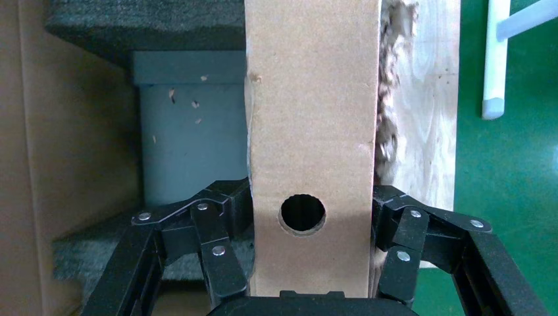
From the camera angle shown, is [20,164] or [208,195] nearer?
[208,195]

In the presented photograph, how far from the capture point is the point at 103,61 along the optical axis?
364mm

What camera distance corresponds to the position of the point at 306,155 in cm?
12.1

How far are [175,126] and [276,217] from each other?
293 millimetres

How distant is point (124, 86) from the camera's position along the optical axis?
400 mm

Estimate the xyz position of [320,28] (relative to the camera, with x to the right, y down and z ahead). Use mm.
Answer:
(16, -53, 115)

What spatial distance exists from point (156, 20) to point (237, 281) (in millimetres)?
276

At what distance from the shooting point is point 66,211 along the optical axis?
0.306 meters

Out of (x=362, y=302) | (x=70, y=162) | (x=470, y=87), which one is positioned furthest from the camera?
(x=470, y=87)

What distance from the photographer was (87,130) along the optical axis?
0.338 meters

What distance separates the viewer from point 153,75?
1.137 ft

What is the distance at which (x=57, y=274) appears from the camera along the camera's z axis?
29.1cm

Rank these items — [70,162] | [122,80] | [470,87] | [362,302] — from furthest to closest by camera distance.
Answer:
[470,87]
[122,80]
[70,162]
[362,302]

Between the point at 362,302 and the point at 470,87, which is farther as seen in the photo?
the point at 470,87

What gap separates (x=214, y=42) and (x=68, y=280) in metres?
0.302

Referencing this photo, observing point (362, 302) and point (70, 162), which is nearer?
point (362, 302)

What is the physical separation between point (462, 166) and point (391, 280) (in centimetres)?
98.0

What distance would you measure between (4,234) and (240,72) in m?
0.273

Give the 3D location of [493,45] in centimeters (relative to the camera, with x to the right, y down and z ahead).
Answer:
(65.7, -35.8, 87.7)

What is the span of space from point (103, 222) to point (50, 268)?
0.077m

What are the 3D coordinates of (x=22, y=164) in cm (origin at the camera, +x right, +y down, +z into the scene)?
(-23.7, 0.3, 26.0)

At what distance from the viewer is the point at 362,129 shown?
119mm

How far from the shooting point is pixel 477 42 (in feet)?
2.894
